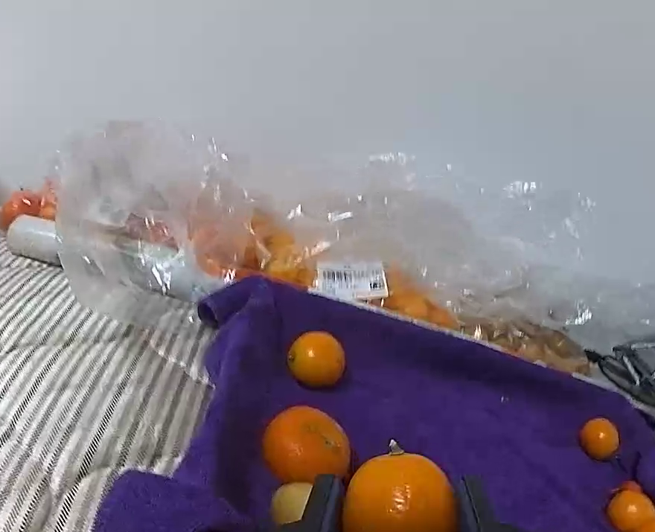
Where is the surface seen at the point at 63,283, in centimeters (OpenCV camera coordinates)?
(-19.4, 0.2, 29.7)

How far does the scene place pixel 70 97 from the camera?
40.2cm

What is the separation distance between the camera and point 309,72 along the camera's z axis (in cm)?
41.2

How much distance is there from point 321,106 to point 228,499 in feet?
1.189

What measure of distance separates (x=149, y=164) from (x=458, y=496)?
331mm

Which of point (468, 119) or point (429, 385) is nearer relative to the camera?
point (429, 385)

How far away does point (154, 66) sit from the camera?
0.400m

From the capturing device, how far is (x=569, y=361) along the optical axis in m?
0.407

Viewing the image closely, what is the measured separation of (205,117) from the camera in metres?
0.420

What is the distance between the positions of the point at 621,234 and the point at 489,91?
243 millimetres

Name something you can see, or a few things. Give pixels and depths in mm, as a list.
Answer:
- purple towel (480,391): 322 mm
- yellowish fruit (290,501): 164 mm

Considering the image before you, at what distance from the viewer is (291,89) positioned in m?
0.417

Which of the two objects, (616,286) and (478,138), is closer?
(616,286)

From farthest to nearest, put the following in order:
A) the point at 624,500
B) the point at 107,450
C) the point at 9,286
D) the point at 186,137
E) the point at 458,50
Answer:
the point at 458,50 → the point at 186,137 → the point at 9,286 → the point at 624,500 → the point at 107,450

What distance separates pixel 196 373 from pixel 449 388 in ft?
0.587

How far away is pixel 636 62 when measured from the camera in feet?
1.327

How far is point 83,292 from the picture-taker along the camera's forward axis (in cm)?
21.8

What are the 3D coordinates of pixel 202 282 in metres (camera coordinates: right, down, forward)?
(-0.086, 0.009, 0.309)
